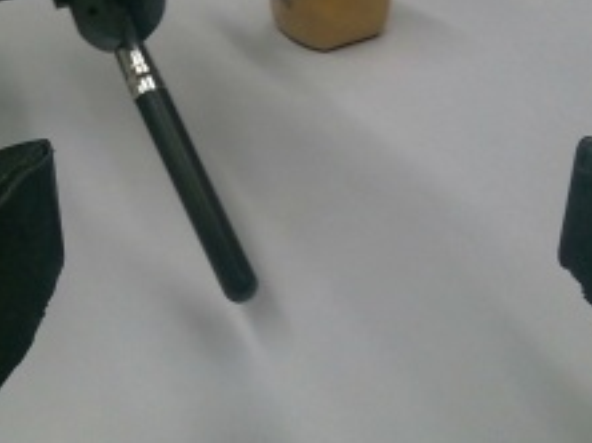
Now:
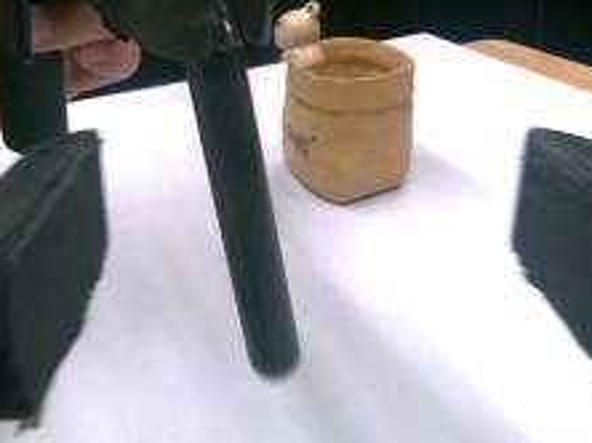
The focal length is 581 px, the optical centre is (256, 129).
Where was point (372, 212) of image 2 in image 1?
[353, 58]
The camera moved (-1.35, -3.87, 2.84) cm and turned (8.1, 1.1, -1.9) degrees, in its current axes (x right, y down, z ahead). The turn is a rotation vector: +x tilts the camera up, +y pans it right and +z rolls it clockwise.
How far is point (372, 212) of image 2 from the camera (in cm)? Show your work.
Same point in image 1: (353, 58)
Lens distortion: small
With the camera's turn undone = (353, 58) rotated by (-8.1, -1.1, 1.9) degrees = (342, 144)
Shift in y = 144 - 212 = -68 px
Pixels from centre = 144 - 129 = 15 px
Depth = (focal length · move down - pixels from centre · move ahead) / shift = (581 · (-3.87) - 15 · 2.84) / (-68) = (-2248.47 - 42.6) / (-68) = -2291.07 / (-68) = 33.7 cm
